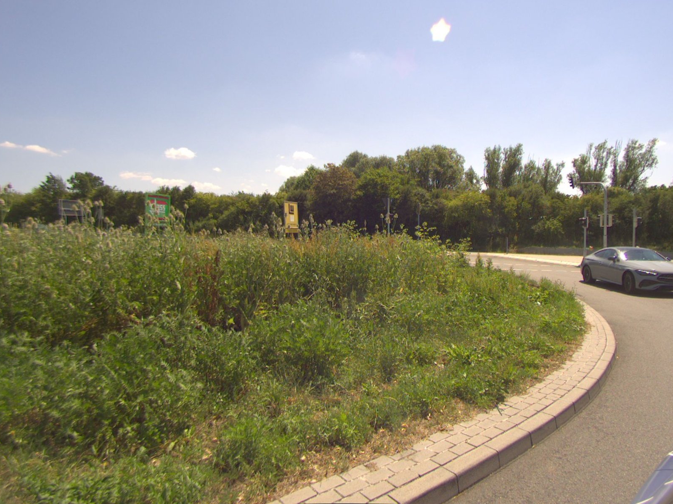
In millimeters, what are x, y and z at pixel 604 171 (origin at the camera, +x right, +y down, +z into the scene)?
(36266, -10424, 55497)

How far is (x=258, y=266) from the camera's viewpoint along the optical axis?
5.96 m

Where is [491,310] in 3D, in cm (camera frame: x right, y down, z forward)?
(281, 102, 751)

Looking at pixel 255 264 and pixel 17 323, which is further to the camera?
pixel 255 264

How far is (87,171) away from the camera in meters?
73.9

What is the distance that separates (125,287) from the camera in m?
4.47

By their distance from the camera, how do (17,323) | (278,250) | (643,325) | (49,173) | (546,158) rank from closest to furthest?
(17,323)
(278,250)
(643,325)
(546,158)
(49,173)

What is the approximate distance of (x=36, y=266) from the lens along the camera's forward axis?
433 centimetres

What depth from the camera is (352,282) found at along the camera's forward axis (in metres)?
6.94

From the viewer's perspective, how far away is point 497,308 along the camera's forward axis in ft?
23.9

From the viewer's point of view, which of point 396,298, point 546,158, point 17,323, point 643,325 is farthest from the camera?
point 546,158

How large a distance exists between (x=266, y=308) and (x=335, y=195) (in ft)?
161

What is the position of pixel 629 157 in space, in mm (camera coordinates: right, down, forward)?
(38855, -12087, 54232)

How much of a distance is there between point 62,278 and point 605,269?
1630cm

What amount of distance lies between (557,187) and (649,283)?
54115mm

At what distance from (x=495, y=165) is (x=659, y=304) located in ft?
175

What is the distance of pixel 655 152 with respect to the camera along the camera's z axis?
5458 centimetres

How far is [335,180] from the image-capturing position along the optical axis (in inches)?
2091

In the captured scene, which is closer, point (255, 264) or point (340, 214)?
point (255, 264)

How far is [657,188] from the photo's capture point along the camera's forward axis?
4761 cm

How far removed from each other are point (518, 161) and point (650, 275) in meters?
49.3

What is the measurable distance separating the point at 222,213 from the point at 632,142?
56880 mm

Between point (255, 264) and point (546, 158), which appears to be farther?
point (546, 158)
